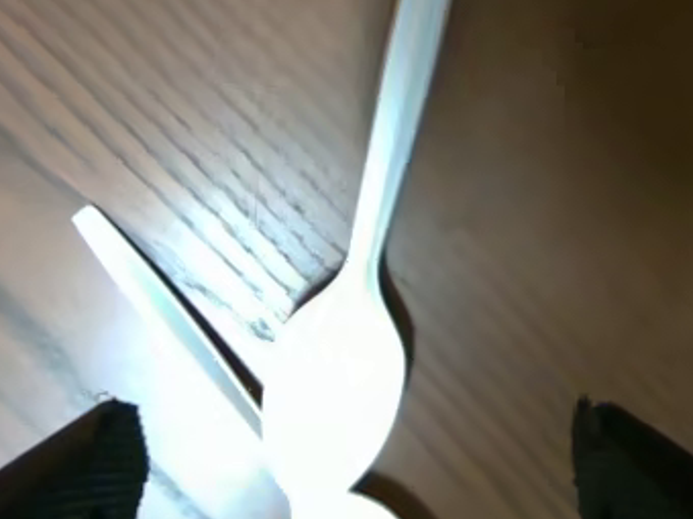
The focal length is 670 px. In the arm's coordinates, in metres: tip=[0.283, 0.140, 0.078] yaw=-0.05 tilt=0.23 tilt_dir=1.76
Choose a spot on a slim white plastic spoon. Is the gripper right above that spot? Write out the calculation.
Slim white plastic spoon: pixel (390, 143)
Where the gripper would land: (368, 252)
Gap right in the image ≈ 0.004 m
Gap up in the image ≈ 0.030 m
Image right, in the arm's axes = (cos(yaw), sin(yaw)) = (cos(-0.05), sin(-0.05)) = (0.999, -0.050)
Image up, in the arm's axes = (-sin(yaw), cos(yaw)) = (0.050, 0.999)
Move = gap right × image right + gap up × image up = 0.004 × (0.999, -0.050) + 0.030 × (0.050, 0.999) = (0.005, 0.030) m
New position = tip + move = (0.283, 0.140) + (0.005, 0.030) = (0.288, 0.170) m
Distance to move = √(0.005² + 0.030²) = 0.030 m
Lined up (within 0.02 m)? 0.030 ≥ 0.02, so no
